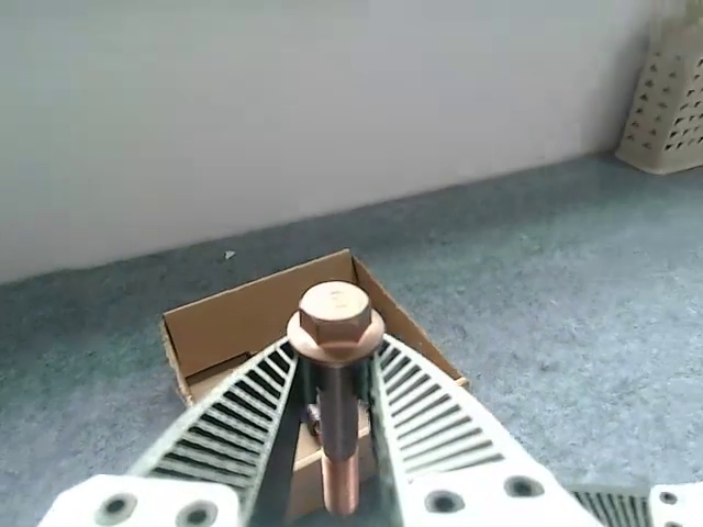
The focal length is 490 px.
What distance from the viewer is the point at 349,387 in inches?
4.72

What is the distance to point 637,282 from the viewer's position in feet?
1.453

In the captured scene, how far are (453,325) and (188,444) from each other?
338 mm

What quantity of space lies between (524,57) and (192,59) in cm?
33.7

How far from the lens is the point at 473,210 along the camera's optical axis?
21.38 inches

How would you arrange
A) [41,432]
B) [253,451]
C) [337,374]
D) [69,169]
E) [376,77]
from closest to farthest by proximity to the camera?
1. [253,451]
2. [337,374]
3. [41,432]
4. [69,169]
5. [376,77]

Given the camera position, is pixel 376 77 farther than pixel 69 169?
Yes

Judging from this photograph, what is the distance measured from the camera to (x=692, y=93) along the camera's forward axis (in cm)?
53.0

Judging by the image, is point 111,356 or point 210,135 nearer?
point 111,356

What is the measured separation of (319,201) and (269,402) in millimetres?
444

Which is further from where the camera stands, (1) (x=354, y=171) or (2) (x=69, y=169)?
(1) (x=354, y=171)

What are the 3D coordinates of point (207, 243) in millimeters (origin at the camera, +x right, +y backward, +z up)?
(-147, -508, 20)

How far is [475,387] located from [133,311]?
292 millimetres

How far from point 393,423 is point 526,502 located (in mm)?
29

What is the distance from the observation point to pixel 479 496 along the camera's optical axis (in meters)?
0.073

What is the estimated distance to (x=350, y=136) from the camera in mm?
506

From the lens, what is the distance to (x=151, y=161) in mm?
450

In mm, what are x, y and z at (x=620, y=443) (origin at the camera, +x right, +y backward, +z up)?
(174, -321, -117)

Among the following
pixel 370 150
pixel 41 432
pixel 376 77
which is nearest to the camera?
pixel 41 432

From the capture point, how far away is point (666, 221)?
1.696 ft

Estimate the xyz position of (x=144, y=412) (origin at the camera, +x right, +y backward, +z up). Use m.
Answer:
(-0.145, -0.349, -0.105)

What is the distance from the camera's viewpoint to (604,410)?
1.118ft

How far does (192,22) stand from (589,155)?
19.59 inches
